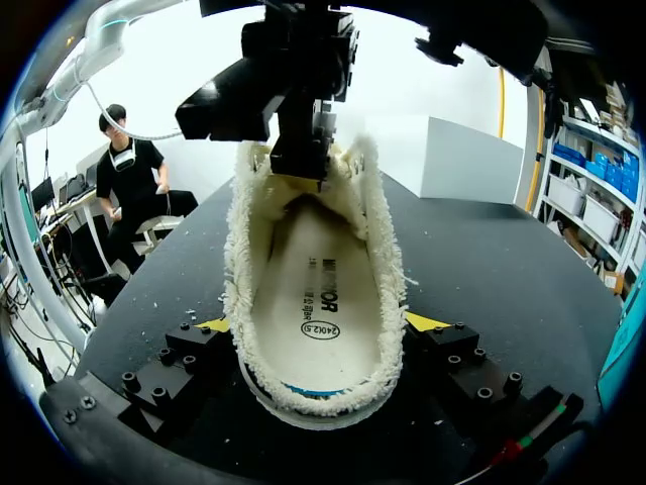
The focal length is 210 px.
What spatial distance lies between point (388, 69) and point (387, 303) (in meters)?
1.550

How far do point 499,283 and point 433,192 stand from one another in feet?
0.729

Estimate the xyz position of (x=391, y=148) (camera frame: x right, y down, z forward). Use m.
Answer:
(0.147, -0.204, 0.424)

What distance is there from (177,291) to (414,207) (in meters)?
0.309

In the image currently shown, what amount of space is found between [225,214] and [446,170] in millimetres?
358

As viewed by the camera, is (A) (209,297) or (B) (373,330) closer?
(B) (373,330)

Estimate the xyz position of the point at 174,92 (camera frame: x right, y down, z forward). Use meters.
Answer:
(-1.109, -1.089, 0.981)

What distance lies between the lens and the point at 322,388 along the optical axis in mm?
60

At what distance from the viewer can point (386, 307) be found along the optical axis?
0.272 ft

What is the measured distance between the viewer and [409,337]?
0.085 meters

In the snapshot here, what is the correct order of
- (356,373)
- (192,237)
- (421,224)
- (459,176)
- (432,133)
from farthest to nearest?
(459,176), (432,133), (421,224), (192,237), (356,373)

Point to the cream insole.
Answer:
(318, 304)

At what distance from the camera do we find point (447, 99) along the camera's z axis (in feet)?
3.582

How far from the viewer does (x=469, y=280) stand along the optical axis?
0.155m

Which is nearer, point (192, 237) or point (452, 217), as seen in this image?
point (192, 237)

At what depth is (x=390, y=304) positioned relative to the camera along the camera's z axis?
0.083m

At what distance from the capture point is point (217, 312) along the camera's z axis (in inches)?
5.00

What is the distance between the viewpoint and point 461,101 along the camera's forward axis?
108.2cm
